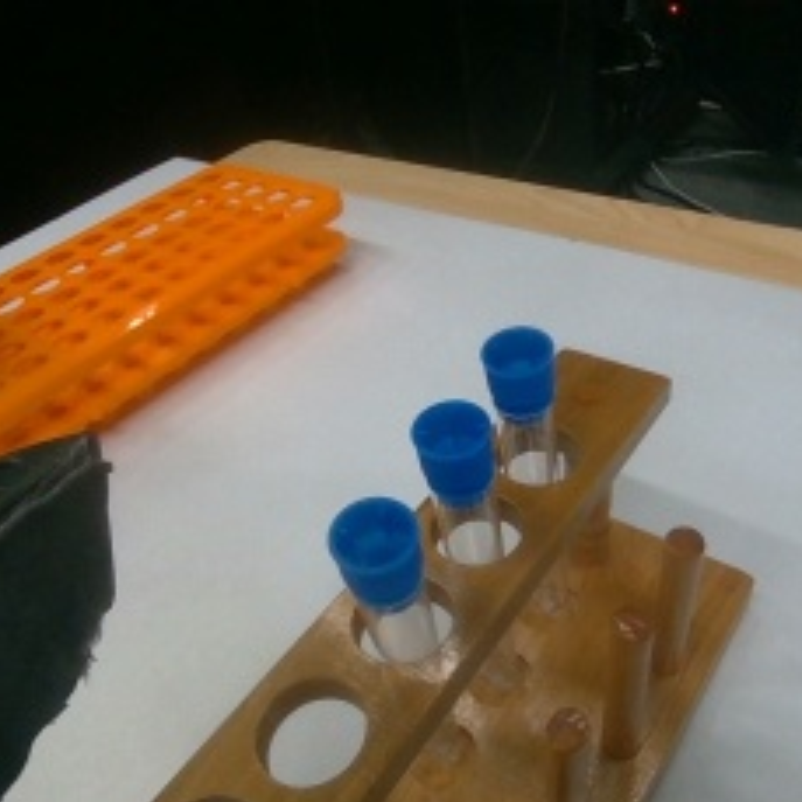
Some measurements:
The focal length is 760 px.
- How wide do my fingers need to spread to hold the blue-capped test tube near <372, 530>? Tell me briefly.
- About 0.013 m across.
- Give the depth of the blue-capped test tube near <372, 530> relative to the camera. Answer in a sentence.
- It's 0.141 m away.
